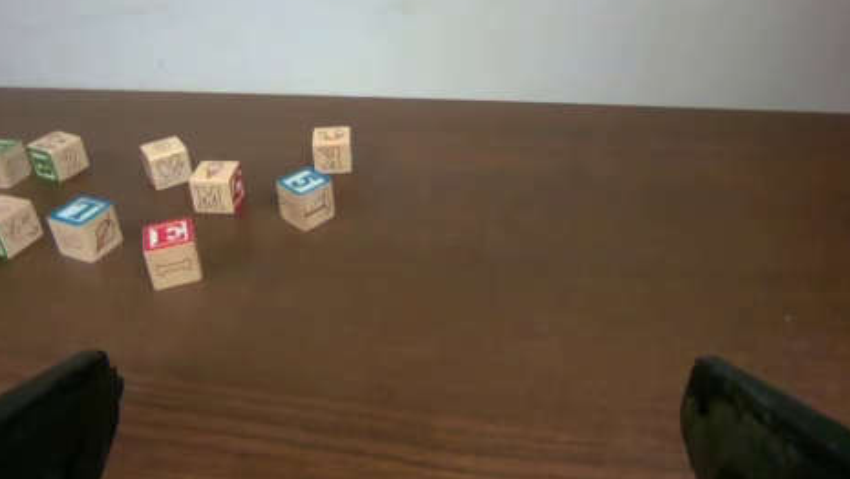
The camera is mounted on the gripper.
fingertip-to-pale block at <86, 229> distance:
35.7 cm
